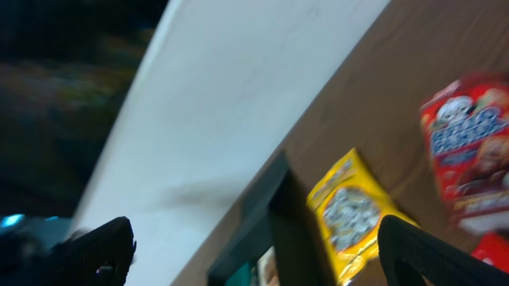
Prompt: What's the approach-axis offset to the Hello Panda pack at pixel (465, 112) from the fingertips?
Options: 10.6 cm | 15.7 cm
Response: 15.7 cm

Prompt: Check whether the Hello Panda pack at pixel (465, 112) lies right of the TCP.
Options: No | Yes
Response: Yes

